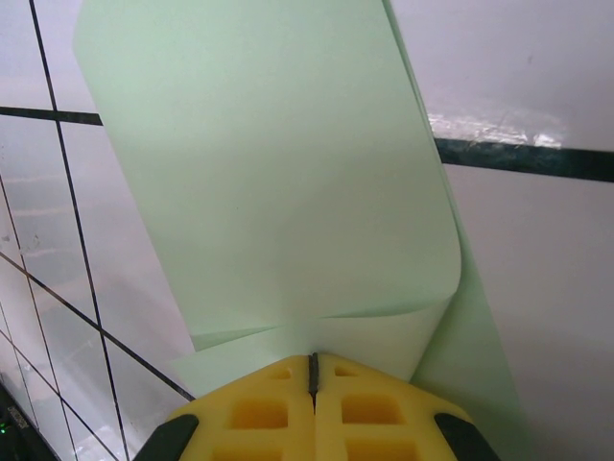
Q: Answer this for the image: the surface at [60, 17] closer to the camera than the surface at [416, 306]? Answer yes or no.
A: No
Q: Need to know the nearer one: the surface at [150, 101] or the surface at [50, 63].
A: The surface at [150, 101]
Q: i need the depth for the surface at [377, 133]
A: 6.8 centimeters
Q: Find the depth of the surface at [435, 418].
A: 6.1 centimeters
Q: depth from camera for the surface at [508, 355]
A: 6.4 centimeters
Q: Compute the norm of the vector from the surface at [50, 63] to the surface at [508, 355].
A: 17.3 centimeters
